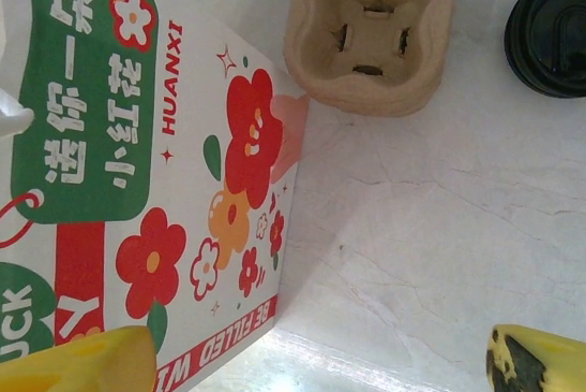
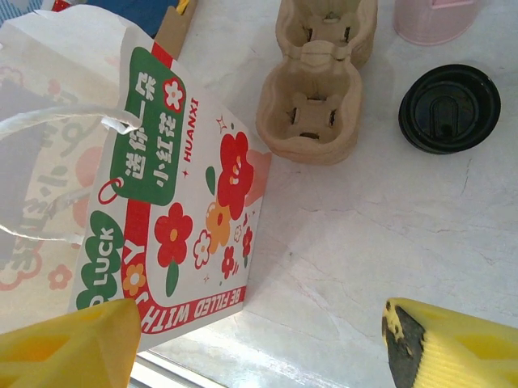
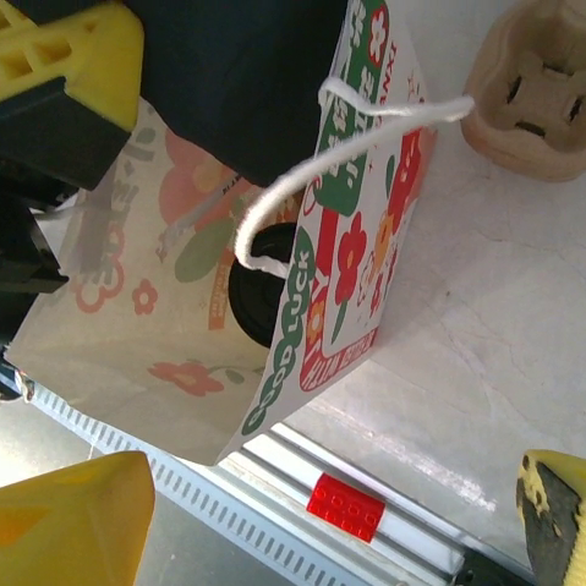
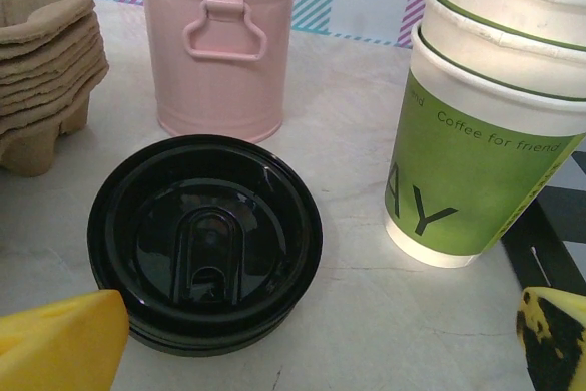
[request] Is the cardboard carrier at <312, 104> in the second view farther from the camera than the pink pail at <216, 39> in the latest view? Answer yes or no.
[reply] Yes
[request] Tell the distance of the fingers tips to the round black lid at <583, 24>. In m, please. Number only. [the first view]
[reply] 0.311
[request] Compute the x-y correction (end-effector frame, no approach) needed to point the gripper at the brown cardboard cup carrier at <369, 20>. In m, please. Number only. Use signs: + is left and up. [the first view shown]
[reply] (-0.040, 0.046)
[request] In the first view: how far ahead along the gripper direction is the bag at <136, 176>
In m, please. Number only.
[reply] 0.088
